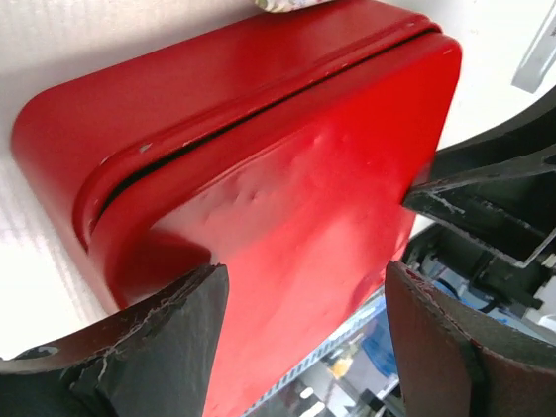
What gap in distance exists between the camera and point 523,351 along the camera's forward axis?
0.070 m

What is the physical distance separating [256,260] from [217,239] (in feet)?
0.093

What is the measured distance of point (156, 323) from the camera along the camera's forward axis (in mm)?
91

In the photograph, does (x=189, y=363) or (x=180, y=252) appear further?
(x=180, y=252)

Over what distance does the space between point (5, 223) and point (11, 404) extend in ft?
0.456

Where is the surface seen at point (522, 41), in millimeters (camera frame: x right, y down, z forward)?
(254, -174, 430)

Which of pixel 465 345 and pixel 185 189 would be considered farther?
pixel 185 189

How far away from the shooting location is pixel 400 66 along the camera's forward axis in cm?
17.1

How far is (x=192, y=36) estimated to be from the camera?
7.04 inches

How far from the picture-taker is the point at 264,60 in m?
0.162

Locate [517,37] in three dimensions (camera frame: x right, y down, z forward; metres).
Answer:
(0.241, -0.172, 0.416)

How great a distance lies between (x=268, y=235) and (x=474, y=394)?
4.20 inches

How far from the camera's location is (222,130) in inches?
5.58

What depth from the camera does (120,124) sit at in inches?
5.31

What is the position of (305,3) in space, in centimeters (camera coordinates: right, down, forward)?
(1.2, -8.9, 18.8)

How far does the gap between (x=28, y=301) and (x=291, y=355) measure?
14.1 centimetres

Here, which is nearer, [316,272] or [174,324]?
[174,324]

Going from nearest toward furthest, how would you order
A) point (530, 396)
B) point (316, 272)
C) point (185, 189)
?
point (530, 396), point (185, 189), point (316, 272)

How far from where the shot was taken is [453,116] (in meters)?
0.408

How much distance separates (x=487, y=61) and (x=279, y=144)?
343 mm

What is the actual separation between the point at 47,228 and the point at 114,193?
0.237ft

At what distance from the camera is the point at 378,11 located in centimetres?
19.7

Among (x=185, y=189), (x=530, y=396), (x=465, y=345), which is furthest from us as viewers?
(x=185, y=189)
